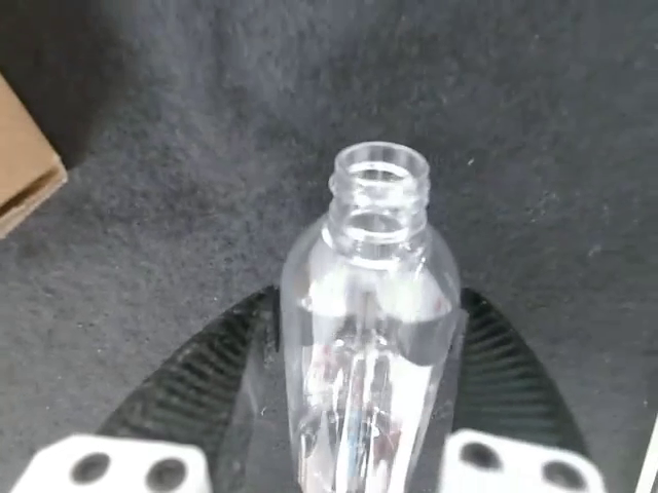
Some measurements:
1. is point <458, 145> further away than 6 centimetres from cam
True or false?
true
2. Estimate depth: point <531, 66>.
10.0 centimetres
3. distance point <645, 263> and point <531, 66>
6.5 centimetres
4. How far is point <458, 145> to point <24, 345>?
16.5 centimetres
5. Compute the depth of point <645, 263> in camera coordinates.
12.5 centimetres
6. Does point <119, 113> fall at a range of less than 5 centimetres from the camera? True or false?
false
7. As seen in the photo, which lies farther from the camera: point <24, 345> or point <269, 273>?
point <24, 345>
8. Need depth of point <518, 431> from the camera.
8.1 centimetres
